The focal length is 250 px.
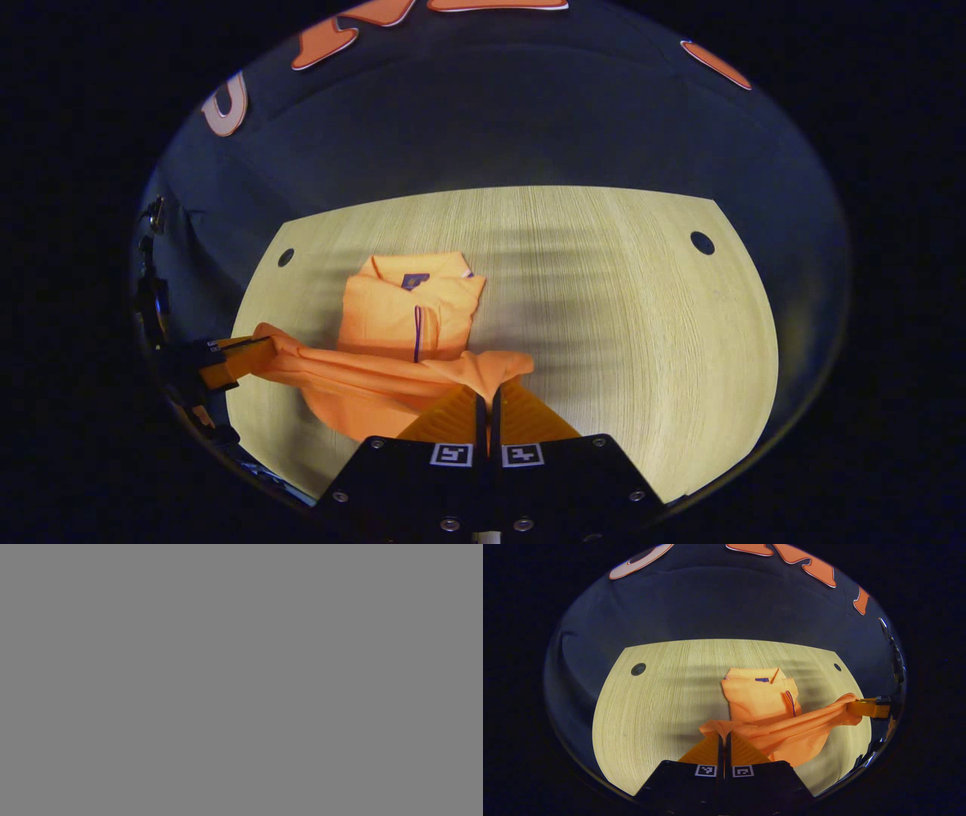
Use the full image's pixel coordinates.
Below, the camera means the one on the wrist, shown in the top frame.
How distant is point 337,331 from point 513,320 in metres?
0.27

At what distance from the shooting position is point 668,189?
36.9 cm

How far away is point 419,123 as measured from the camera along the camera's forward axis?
0.28 metres

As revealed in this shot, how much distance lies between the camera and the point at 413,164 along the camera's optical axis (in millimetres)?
368

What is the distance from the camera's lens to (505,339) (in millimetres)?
276

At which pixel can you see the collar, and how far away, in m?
[414, 266], 0.350 m

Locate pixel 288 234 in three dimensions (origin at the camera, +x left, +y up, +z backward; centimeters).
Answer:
(52.0, 13.0, -47.3)

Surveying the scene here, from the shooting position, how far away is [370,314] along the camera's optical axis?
30.4 cm

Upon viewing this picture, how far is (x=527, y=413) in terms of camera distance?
0.326ft

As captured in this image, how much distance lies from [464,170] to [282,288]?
1.553ft

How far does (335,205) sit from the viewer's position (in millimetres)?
467

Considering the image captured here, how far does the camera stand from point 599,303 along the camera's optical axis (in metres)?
0.28

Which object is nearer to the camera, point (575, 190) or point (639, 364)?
point (639, 364)

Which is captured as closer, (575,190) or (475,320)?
(475,320)

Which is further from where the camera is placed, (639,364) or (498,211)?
(498,211)

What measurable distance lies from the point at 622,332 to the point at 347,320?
0.37 meters

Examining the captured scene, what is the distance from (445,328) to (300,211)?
1.745ft

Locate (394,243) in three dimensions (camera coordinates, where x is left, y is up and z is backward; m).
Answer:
(0.159, 0.069, -0.400)
